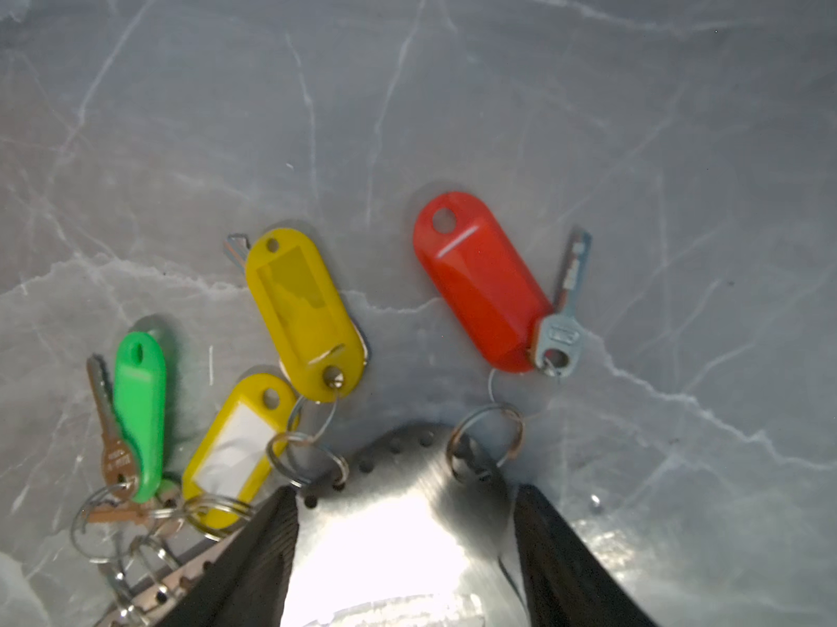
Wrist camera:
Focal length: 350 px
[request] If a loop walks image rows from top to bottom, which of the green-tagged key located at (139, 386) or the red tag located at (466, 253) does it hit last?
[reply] the green-tagged key
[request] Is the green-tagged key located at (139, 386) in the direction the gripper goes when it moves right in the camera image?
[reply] no
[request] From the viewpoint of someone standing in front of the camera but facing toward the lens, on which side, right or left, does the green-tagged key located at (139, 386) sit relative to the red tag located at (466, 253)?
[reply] right
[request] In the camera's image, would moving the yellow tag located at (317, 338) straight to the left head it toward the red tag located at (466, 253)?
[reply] no
